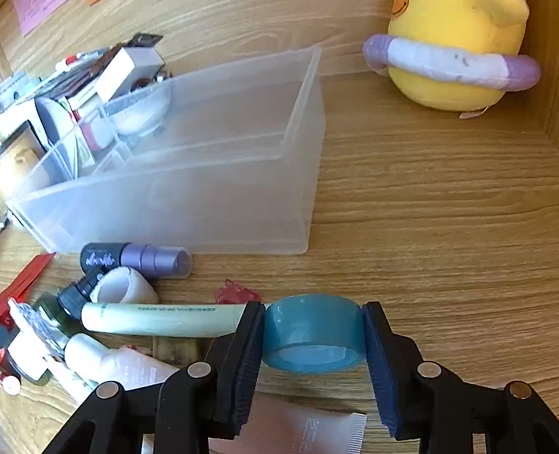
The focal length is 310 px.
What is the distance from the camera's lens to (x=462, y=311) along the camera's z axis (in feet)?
0.42

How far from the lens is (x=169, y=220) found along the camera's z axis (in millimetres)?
176

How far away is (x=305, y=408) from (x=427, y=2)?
10.58 inches

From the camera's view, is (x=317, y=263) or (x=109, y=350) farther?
(x=317, y=263)

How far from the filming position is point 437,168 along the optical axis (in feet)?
0.66

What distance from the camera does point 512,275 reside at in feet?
0.43

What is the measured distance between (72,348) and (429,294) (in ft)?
0.60

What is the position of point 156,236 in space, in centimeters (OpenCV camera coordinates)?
(-8.1, 0.6, 19.3)

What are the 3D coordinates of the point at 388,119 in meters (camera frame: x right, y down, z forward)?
(0.098, -0.100, 0.261)

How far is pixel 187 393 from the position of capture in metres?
0.07

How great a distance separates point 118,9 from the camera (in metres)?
0.32

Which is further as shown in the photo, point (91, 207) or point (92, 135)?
point (92, 135)

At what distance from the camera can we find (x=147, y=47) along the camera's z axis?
34.9cm

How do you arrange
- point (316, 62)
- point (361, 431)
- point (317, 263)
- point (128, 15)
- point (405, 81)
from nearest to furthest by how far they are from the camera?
point (361, 431), point (317, 263), point (316, 62), point (405, 81), point (128, 15)

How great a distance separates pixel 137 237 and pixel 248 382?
150mm

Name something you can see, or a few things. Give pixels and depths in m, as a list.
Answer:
- pink tube (306, 444): 0.101 m
- tape roll (310, 329): 0.100 m
- pale green tube (160, 318): 0.139 m

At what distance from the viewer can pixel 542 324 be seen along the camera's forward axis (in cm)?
10.6

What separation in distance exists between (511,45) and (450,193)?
13.6cm
